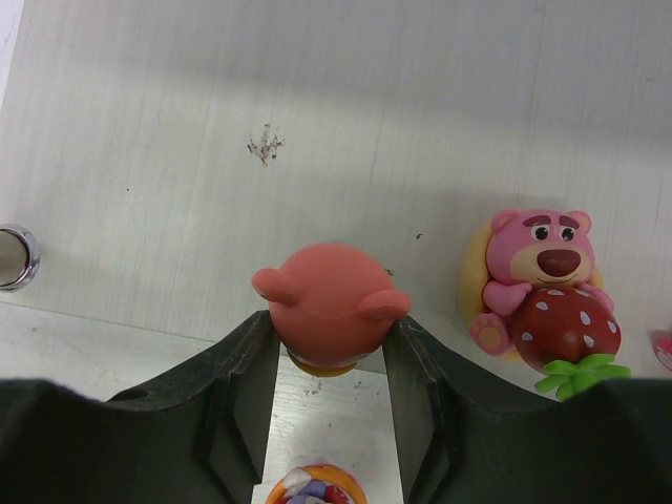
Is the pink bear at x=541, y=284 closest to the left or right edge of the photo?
Right.

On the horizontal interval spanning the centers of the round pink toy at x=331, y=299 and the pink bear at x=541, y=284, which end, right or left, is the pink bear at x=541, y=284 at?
Right.

